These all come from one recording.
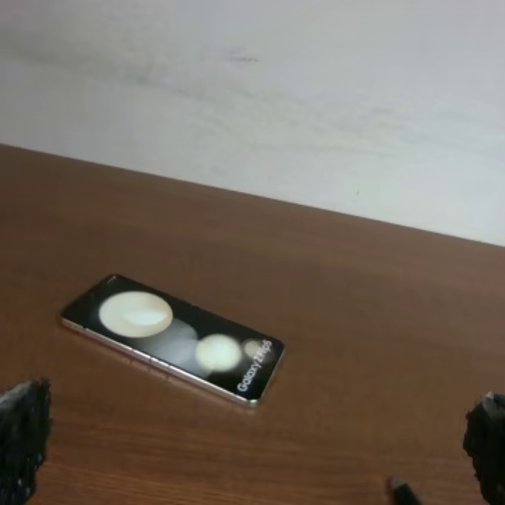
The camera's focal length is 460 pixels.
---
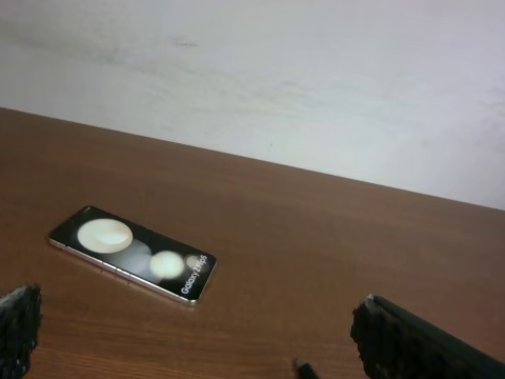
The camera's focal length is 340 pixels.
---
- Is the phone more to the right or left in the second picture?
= left
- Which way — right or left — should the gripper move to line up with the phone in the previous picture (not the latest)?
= left
